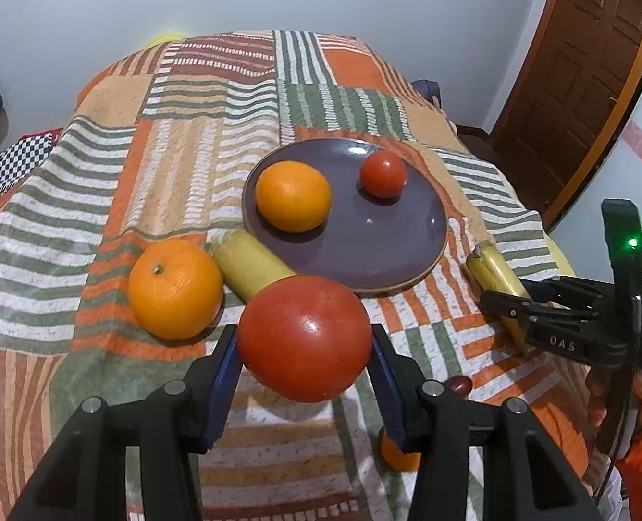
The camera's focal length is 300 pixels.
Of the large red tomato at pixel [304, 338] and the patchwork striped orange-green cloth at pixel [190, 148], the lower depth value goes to the large red tomato.
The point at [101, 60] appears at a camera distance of 73.1 cm.
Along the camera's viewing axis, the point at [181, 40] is 39.5 cm out.
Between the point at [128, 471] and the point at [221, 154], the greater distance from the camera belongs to the point at [221, 154].
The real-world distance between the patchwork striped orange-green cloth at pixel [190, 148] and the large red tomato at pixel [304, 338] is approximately 29.4 cm.
